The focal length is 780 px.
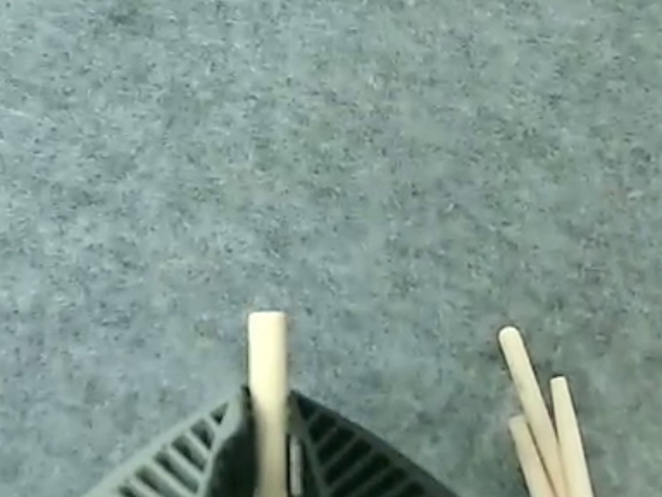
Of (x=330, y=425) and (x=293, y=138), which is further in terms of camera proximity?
(x=293, y=138)

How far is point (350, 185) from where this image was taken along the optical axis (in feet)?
0.702

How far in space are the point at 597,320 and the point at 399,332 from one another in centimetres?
5.9

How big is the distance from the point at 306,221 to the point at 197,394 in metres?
0.054

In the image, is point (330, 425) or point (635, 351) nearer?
point (330, 425)

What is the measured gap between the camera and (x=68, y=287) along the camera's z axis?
0.189 meters

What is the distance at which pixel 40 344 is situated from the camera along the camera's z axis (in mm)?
183

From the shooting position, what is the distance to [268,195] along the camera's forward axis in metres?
0.207

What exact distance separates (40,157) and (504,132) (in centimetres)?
12.9

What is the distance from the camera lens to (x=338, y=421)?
120mm

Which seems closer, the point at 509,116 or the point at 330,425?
the point at 330,425

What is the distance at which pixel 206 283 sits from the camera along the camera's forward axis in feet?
0.634

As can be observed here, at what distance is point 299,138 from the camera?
21.6 cm

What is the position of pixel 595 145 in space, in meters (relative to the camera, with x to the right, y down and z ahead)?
(0.080, -0.031, 0.241)

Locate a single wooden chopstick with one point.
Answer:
[268, 346]

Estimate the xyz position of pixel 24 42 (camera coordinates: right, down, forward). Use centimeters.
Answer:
(-8.0, -5.4, 21.2)

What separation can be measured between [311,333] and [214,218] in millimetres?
39

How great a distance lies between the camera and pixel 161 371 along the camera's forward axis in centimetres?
18.2
